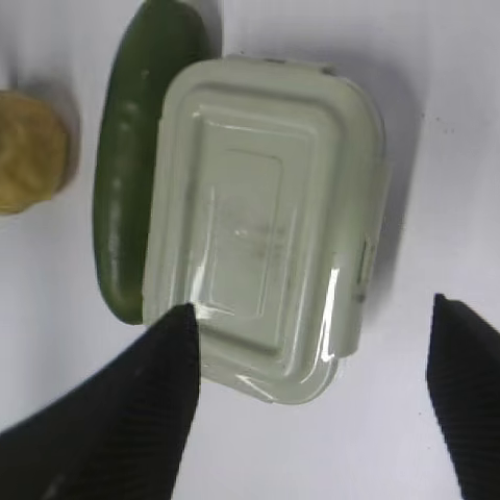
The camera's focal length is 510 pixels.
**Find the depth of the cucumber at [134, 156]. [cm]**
25.9 cm.

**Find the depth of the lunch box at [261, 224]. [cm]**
21.7 cm.

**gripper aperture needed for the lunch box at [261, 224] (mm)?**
107 mm.

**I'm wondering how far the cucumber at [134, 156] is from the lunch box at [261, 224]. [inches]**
3.4 in.

